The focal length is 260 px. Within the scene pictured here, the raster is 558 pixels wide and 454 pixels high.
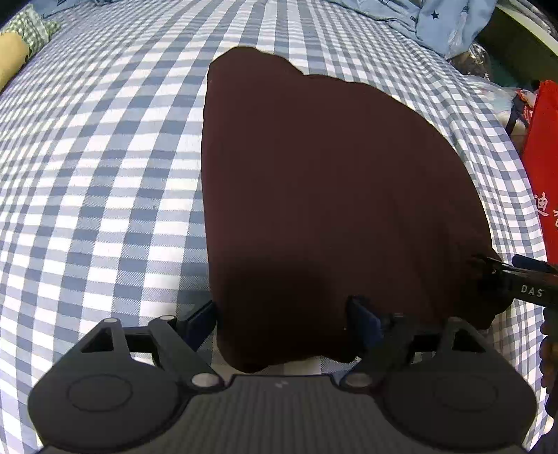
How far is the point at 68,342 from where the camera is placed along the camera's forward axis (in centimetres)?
16.2

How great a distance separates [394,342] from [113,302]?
0.214 meters

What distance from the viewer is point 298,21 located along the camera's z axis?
18.59 inches

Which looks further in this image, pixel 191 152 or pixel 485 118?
pixel 485 118

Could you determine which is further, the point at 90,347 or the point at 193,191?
the point at 193,191

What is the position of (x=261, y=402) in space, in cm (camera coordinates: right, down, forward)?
(-0.4, 4.0, 5.0)

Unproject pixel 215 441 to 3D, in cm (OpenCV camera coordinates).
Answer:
(-1.3, 4.1, 3.7)

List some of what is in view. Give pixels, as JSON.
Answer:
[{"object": "maroon garment", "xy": [324, 194]}]

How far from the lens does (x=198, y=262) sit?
214mm

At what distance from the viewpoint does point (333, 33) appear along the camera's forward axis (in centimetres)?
47.1

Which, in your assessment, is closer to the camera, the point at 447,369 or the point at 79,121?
the point at 447,369

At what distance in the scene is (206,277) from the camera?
210 mm

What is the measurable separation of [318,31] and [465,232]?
51.1 centimetres

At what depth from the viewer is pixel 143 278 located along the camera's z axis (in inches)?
7.86

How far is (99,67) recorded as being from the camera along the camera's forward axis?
12.30 inches

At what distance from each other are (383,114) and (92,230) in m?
0.340

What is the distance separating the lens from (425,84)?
453mm

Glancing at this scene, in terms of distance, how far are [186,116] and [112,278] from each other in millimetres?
201
